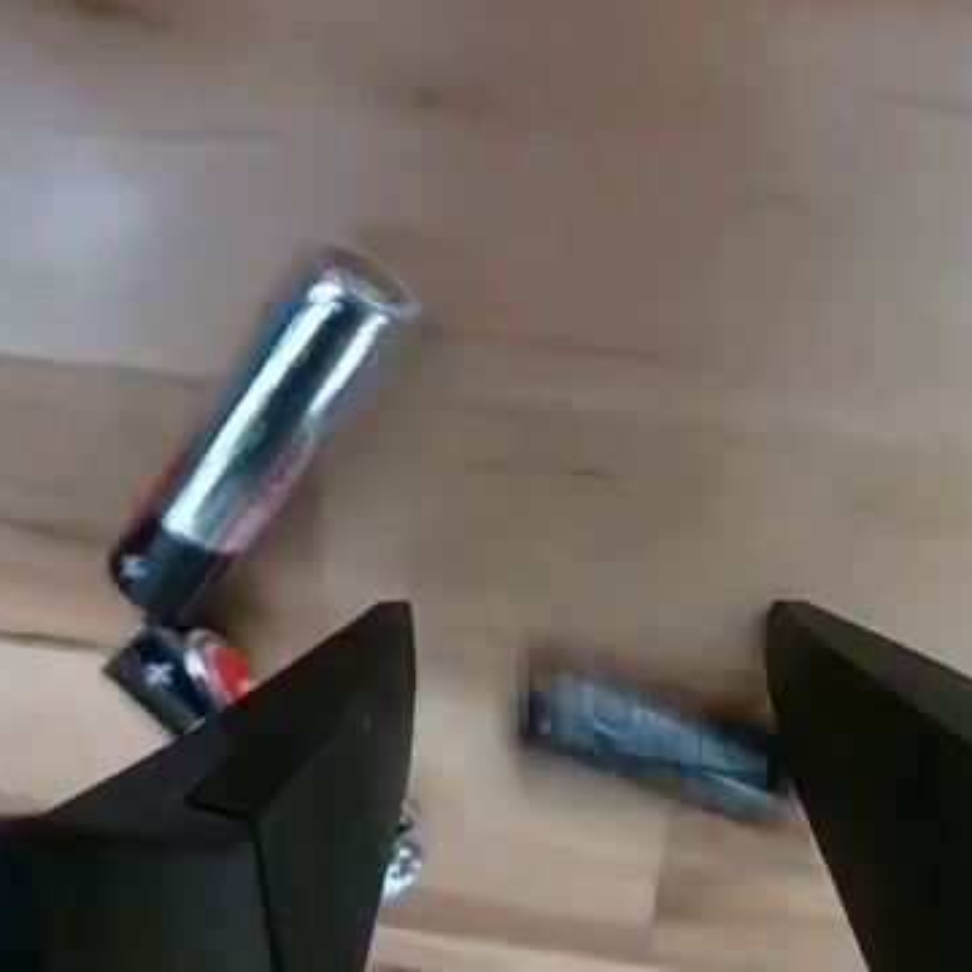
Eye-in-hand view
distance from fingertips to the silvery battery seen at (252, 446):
49 millimeters.
